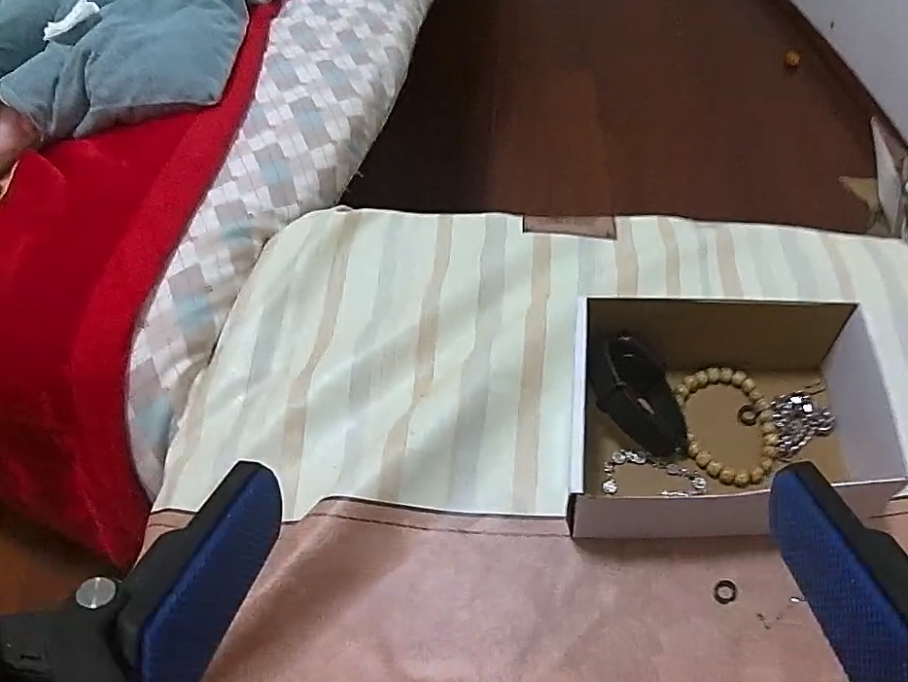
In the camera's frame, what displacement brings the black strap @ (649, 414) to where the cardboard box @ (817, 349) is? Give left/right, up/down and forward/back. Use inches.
right 4.8, up 1.2 and forward 1.3

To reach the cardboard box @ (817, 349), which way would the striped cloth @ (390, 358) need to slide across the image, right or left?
right

